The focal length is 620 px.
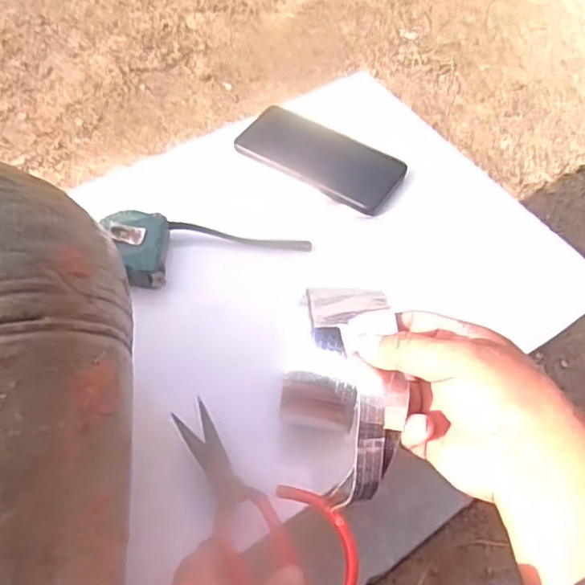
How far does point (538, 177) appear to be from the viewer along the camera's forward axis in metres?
1.146

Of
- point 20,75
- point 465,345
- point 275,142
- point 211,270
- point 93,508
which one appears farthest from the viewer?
point 20,75

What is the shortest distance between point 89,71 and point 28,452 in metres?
1.135

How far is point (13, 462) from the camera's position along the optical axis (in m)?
0.260

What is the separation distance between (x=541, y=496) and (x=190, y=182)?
0.417 metres

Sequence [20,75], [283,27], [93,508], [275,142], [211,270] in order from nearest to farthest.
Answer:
1. [93,508]
2. [211,270]
3. [275,142]
4. [20,75]
5. [283,27]

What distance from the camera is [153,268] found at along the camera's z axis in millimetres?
511

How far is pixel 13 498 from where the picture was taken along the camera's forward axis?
0.258 meters

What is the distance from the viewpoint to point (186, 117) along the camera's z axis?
119.7 cm

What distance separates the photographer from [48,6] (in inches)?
53.01

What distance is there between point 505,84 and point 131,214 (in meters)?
1.028

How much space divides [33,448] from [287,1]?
4.522ft

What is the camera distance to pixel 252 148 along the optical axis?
2.047 ft

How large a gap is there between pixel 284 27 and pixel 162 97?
349 millimetres

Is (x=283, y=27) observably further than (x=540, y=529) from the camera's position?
Yes

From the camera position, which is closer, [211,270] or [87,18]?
[211,270]

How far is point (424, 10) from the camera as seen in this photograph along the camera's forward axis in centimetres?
142.1

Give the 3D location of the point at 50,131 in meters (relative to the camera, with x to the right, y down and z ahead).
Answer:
(-0.445, -0.296, 1.132)

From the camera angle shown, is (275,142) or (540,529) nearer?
(540,529)

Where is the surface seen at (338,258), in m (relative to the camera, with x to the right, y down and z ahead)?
(0.041, -0.031, 0.554)

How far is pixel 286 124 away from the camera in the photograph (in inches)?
25.11

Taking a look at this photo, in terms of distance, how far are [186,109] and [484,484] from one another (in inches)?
40.97

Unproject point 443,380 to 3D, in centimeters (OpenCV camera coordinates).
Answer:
(8.2, 4.8, 33.4)
